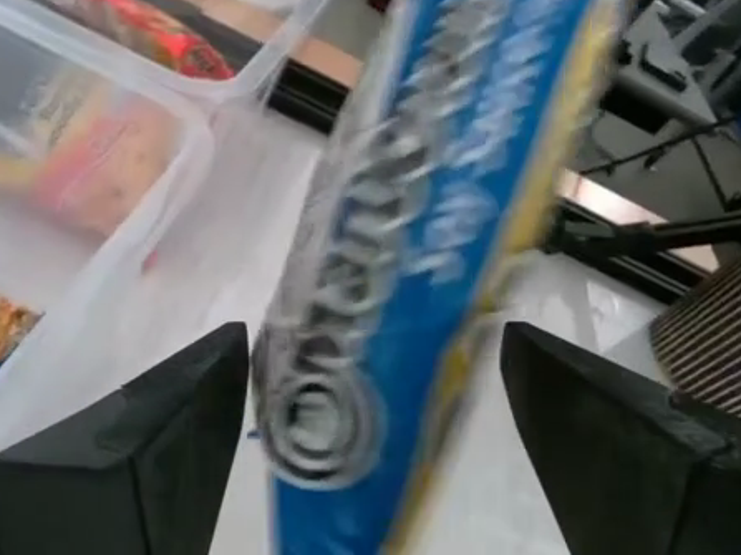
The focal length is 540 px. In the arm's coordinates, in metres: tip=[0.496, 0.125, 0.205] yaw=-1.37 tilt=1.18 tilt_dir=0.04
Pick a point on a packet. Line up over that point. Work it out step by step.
Packet: pixel (464, 116)
Where the gripper would land: below the picture
Offset right in the picture ≈ -0.009 m
Offset up in the picture ≈ 0.005 m
Picture right, in the arm's axes = (cos(yaw), sin(yaw)) = (cos(-1.37), sin(-1.37)) = (0.199, -0.980)
Picture up, in the arm's axes = (-sin(yaw), cos(yaw)) = (0.980, 0.199)
Move = offset right × picture right + offset up × picture up = -0.009 × (0.199, -0.980) + 0.005 × (0.980, 0.199) = (0.003, 0.010) m
New position = tip + move = (0.496, 0.125) + (0.003, 0.010) = (0.499, 0.135) m
Length of the move = √(0.003² + 0.010²) = 0.010 m
Lined up before the move (within 0.02 m)? 0.010 < 0.02, so yes
